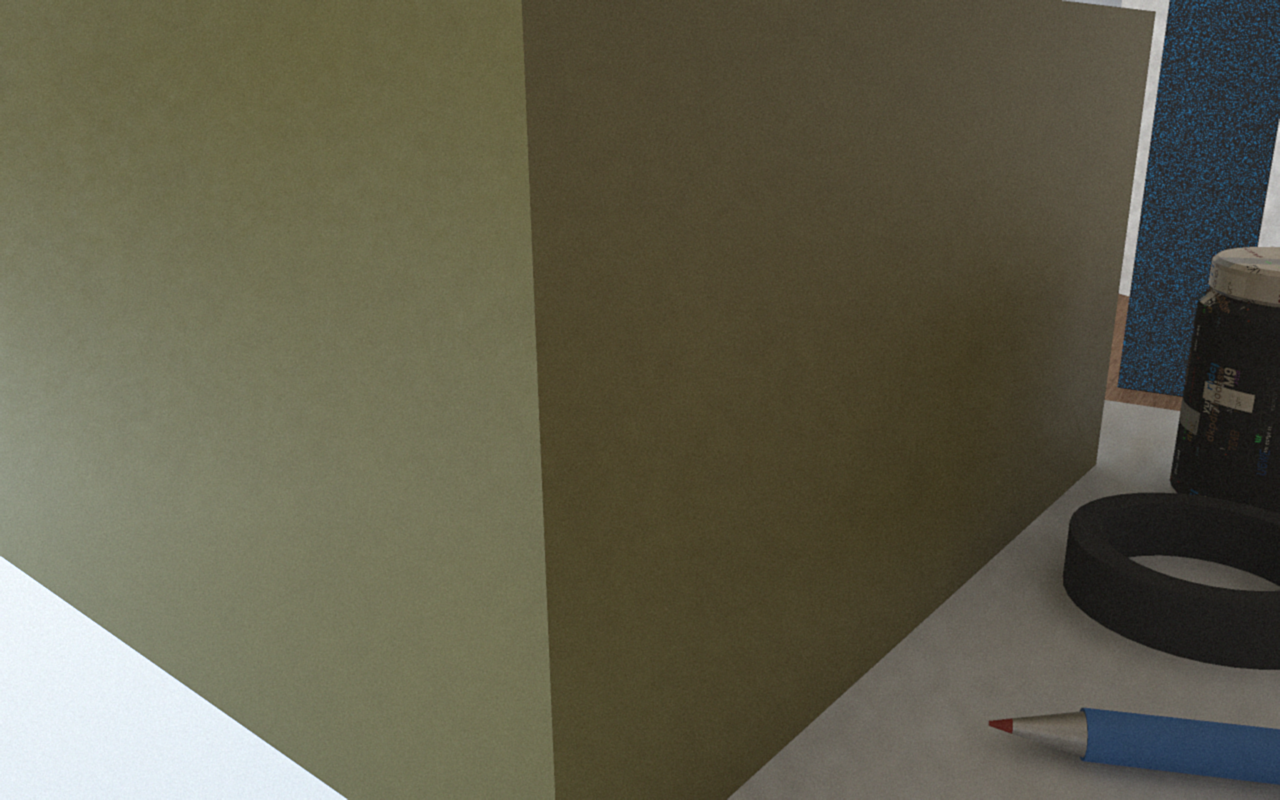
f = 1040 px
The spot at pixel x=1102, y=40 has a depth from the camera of 422 mm.
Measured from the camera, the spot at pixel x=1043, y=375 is 444 mm away.
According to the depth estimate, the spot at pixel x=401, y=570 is 250 mm from the camera.
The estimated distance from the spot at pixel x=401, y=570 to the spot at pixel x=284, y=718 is 94 mm.
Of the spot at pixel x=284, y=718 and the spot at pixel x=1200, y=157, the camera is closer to the spot at pixel x=284, y=718.
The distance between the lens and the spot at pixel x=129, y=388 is 324 mm.
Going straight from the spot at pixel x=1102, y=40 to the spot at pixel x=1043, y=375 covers 138 mm.
